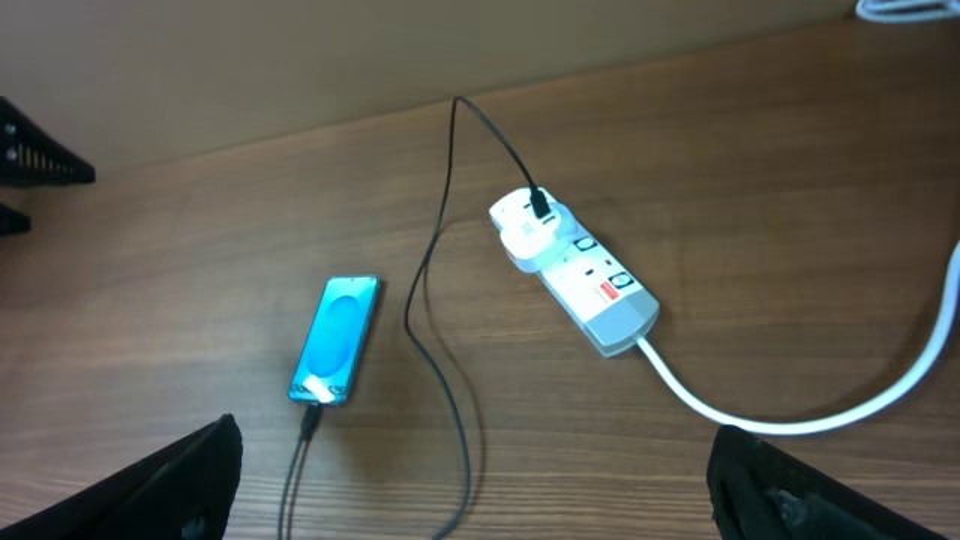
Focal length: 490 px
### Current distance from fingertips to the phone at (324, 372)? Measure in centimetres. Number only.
43.2

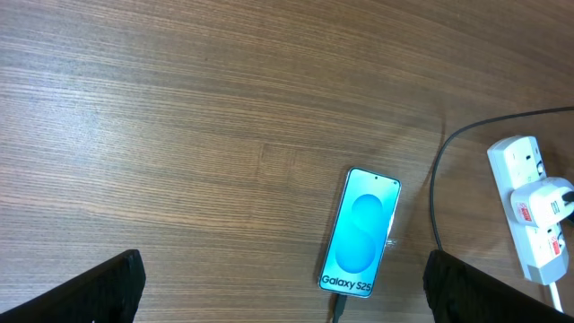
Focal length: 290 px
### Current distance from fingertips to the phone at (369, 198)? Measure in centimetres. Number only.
26.5

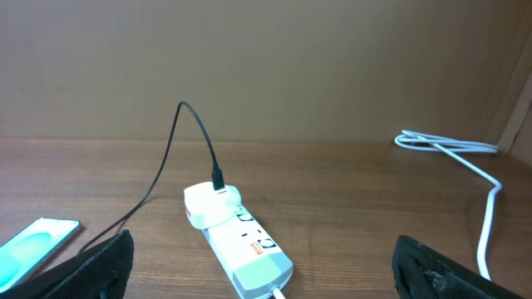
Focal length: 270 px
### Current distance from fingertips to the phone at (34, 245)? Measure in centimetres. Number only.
37.7

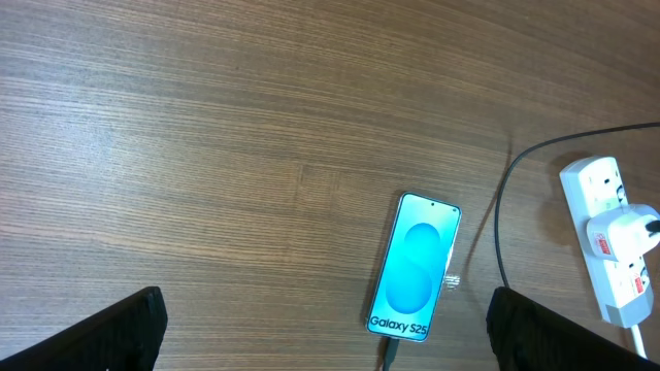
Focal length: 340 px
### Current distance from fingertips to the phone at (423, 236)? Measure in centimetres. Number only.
26.4

